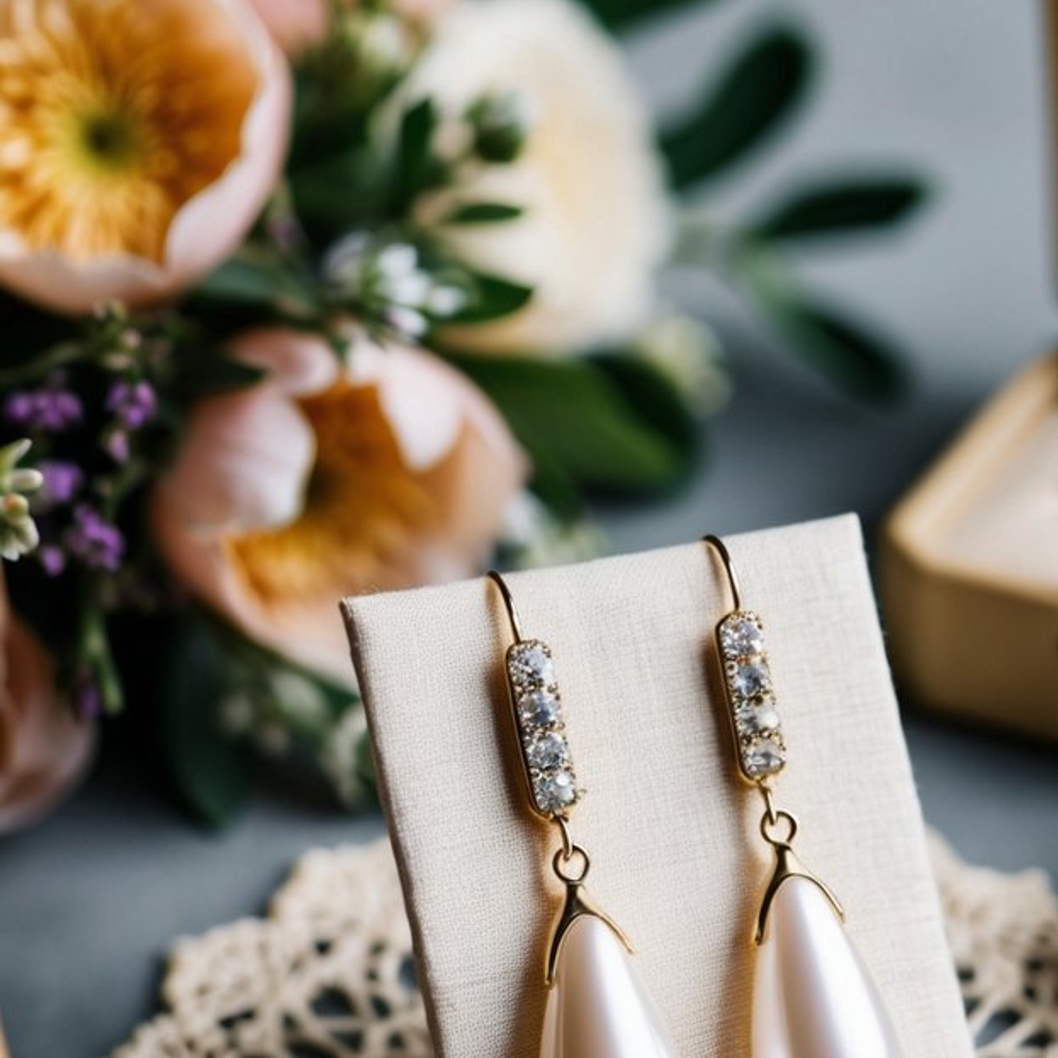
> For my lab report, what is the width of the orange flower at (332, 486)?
3.8 cm
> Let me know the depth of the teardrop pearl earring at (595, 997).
31.5 cm
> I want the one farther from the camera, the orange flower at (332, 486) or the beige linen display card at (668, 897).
the orange flower
